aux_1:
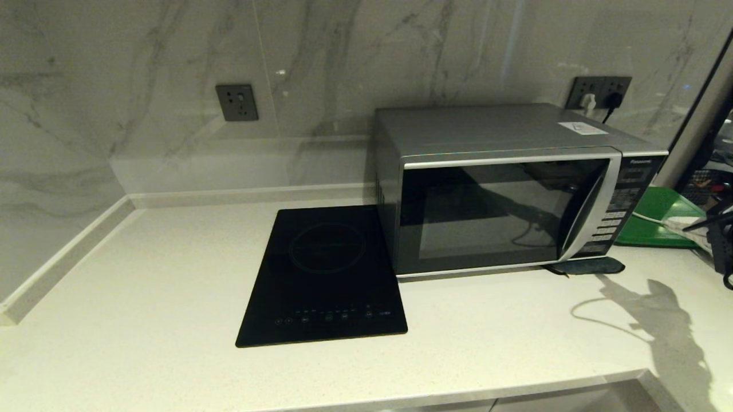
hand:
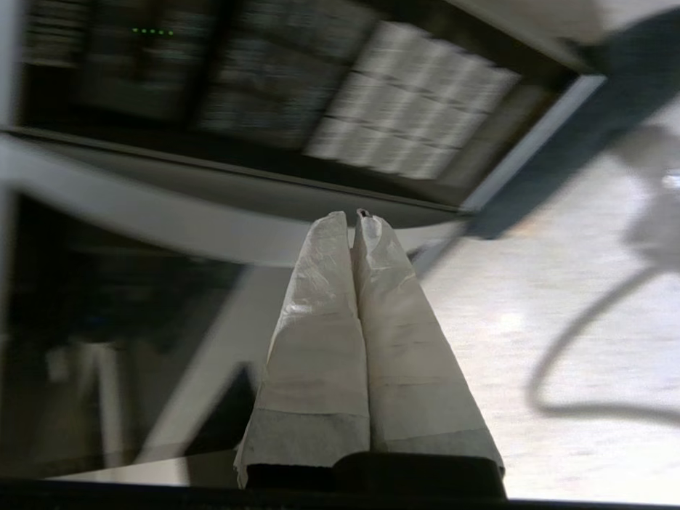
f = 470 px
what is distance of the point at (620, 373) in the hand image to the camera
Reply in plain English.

Relative to the camera, the point at (620, 373) in the hand image sits at a depth of 0.24 meters.

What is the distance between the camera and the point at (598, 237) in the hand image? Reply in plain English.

From the lens, the point at (598, 237) in the hand image is about 0.25 meters away.

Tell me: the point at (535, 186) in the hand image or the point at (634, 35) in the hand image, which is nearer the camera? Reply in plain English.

Of the point at (535, 186) in the hand image and the point at (634, 35) in the hand image, the camera is closer to the point at (634, 35) in the hand image.

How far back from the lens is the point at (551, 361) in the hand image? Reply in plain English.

The z-distance from the camera to the point at (551, 361) in the hand image is 0.27 meters.

